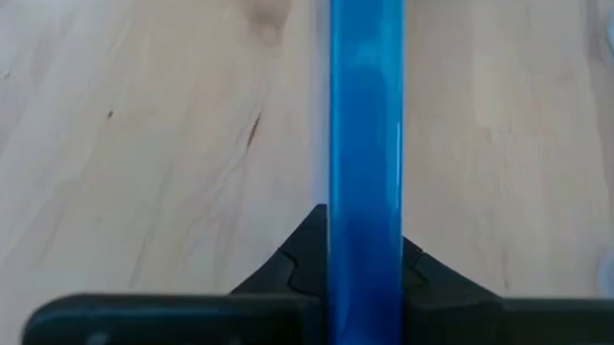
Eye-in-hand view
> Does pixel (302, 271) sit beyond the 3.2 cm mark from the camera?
Yes
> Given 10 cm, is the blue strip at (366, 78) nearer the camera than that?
Yes
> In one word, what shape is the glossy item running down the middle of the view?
Rectangular
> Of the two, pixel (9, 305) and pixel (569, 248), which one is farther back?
Pixel (569, 248)
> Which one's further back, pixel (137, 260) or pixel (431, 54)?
Pixel (431, 54)
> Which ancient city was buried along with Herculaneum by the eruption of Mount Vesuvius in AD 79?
Pompeii was buried along with Herculaneum.
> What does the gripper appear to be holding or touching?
It appears to be holding a long, shiny blue object.
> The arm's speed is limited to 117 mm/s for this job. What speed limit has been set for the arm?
The arm's speed limit is 117 mm/s.
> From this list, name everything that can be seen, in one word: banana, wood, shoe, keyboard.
Wood
